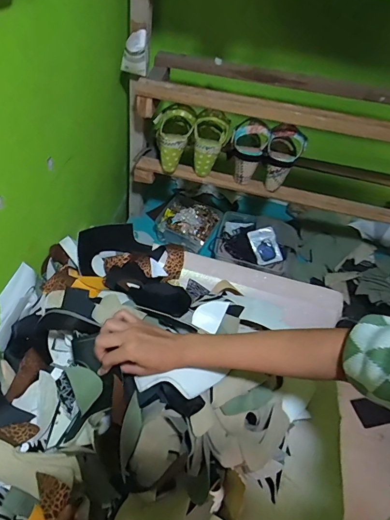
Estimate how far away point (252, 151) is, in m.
0.81
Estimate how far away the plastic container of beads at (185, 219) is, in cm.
108.5
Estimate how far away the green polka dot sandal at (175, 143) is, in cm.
86.8
